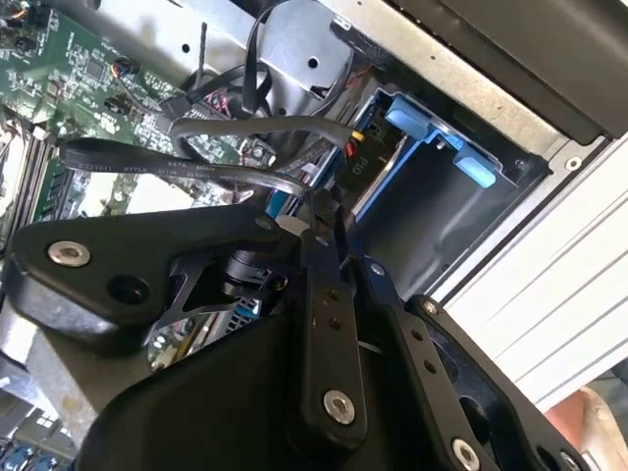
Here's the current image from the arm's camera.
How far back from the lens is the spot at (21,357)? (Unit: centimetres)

around 6.9 cm

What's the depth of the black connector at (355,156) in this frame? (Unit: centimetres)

around 15.0 cm

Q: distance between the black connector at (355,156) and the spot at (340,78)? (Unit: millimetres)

around 63 mm

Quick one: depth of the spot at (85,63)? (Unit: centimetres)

around 27.9 cm

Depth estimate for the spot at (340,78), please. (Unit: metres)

around 0.191 m

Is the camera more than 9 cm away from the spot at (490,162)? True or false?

true

